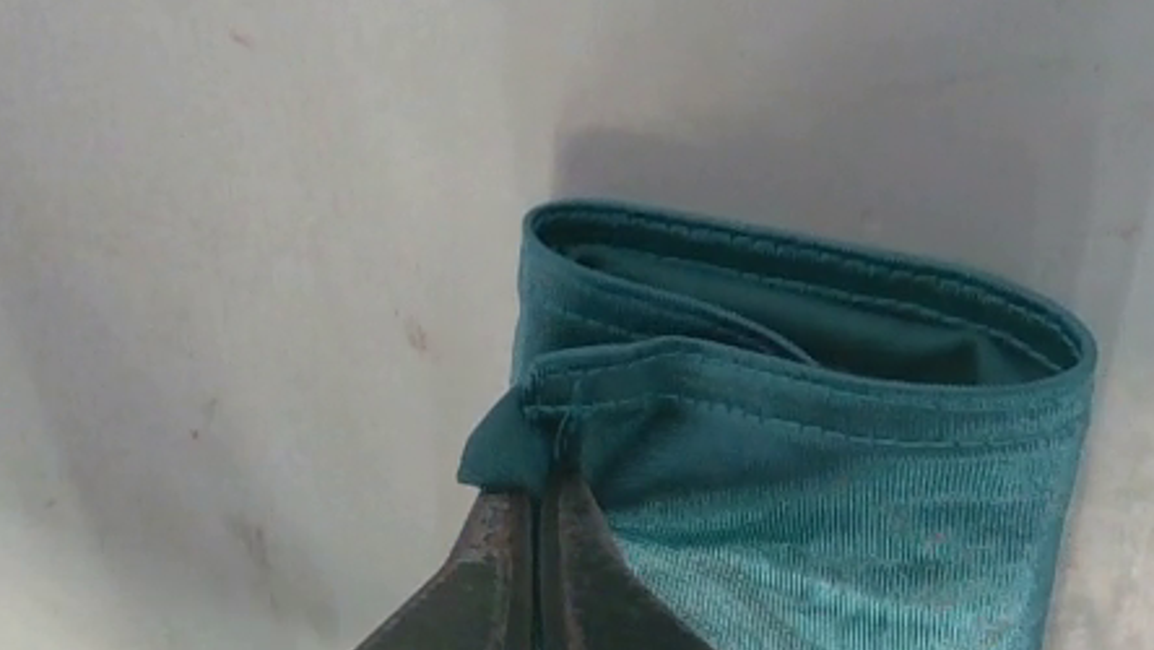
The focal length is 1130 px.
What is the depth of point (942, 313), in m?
0.138
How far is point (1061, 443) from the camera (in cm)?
13.3
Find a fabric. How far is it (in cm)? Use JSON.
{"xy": [812, 399], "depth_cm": 13.7}
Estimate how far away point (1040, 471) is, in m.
0.135
